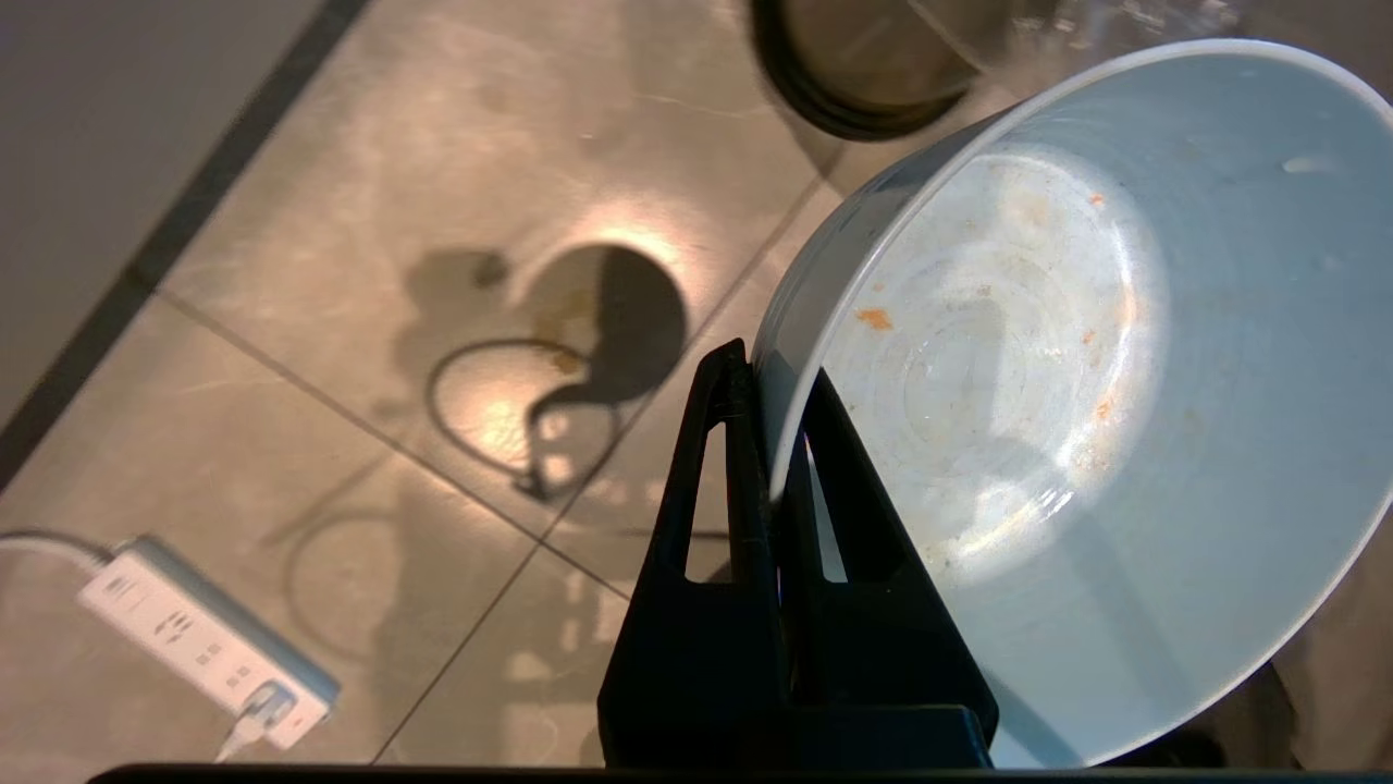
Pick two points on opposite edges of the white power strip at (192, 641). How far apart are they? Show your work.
Real size: about 20.4 cm
Edges: (107, 564), (301, 738)
Size in the image = sqrt((301 - 107)^2 + (738 - 564)^2) = 261 px
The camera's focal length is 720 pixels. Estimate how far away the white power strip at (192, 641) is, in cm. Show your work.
Distance from the camera = focal length * real size / size in the image = 720 * 20.4 / 261 = 56.3 cm
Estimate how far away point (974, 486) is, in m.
0.186
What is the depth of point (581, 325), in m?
0.625
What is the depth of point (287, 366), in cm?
57.5
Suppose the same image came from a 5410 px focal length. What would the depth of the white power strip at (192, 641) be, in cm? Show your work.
Distance from the camera = focal length * real size / size in the image = 5410 * 20.4 / 261 = 422.9 cm
